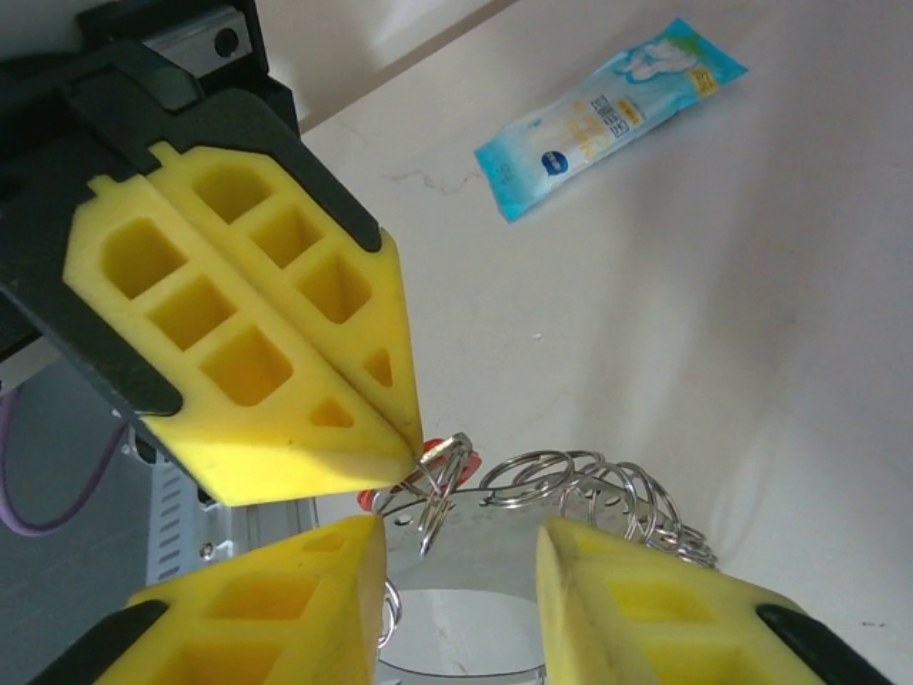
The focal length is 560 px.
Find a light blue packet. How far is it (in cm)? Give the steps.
Pixel: (664, 74)
Edge pixels: (491, 184), (711, 44)
Span in pixels = √((711 − 491)² + (184 − 44)²) = 261 px
Physical span ≈ 17.3 cm
Depth = focal length × physical span ÷ span in pixels = 560 × 17.3 ÷ 261 = 37.1 cm
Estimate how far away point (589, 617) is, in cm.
6.1
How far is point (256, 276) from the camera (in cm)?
9.0
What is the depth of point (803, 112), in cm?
33.5
